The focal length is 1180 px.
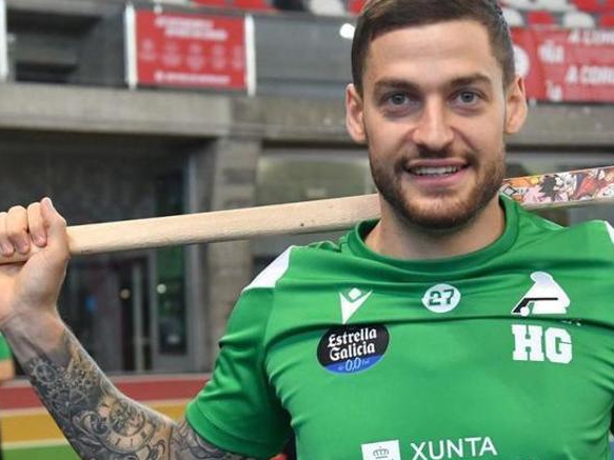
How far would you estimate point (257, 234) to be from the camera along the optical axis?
1.89m

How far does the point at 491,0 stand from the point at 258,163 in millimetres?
11513

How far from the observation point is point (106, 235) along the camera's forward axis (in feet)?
6.21

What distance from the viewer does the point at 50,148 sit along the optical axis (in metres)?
12.8

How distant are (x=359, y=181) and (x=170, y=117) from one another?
2.59m

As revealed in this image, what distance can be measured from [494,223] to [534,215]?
4.9 inches

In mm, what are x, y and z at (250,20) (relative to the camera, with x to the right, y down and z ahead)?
(-588, -2177, 12271)

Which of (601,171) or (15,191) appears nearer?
(601,171)

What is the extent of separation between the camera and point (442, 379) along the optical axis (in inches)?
65.5

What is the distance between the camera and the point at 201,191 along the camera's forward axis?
43.5ft

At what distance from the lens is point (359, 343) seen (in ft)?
5.70

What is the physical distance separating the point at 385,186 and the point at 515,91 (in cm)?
27

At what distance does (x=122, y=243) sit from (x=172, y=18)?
33.4 feet

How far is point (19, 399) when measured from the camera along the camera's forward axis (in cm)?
1057

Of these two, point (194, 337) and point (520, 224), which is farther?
point (194, 337)

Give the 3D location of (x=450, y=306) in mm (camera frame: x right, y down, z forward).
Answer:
(213, 114, 1736)

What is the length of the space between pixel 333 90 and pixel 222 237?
1153 centimetres

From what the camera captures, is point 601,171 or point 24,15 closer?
point 601,171

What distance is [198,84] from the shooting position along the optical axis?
12302 millimetres

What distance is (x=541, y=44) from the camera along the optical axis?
12.9m

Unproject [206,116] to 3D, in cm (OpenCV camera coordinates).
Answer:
(-106, -121, 1258)
